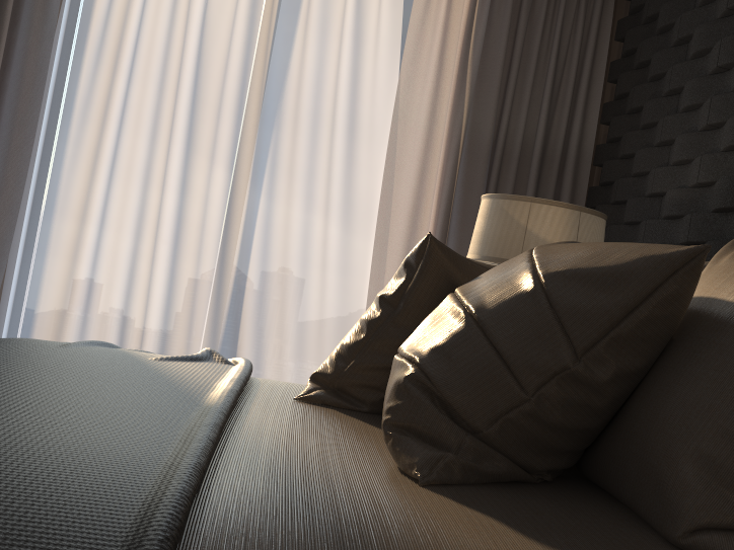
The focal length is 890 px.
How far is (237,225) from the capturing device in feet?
12.7

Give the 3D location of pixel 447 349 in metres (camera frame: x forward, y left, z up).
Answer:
(1.33, -0.12, -0.11)

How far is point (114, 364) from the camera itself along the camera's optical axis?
1.79 m

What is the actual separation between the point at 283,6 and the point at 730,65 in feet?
6.43

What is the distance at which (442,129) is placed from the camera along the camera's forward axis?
158 inches

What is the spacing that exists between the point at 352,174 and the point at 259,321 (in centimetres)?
77

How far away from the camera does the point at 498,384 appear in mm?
1287

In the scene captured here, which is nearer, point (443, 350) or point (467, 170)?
point (443, 350)

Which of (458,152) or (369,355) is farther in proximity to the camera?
(458,152)

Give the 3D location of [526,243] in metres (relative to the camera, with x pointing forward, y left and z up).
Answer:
(2.80, -0.51, 0.10)

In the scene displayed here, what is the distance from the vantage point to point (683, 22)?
329 cm

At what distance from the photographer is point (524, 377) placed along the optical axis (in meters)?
1.28

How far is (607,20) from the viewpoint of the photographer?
13.9 ft

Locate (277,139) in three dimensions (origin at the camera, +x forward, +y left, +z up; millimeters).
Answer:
(3928, 390, 595)

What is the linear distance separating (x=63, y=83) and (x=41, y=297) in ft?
2.88

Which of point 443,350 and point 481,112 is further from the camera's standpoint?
point 481,112

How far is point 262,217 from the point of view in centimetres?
396

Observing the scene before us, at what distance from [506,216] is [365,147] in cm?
129

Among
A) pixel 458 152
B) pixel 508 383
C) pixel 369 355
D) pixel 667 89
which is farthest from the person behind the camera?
pixel 458 152

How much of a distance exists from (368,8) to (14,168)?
5.36 feet

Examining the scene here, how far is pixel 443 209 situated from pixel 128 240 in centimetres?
136

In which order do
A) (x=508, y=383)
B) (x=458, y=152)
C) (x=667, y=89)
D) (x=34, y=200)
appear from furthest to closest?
(x=458, y=152) → (x=34, y=200) → (x=667, y=89) → (x=508, y=383)

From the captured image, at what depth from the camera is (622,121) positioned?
3.83m
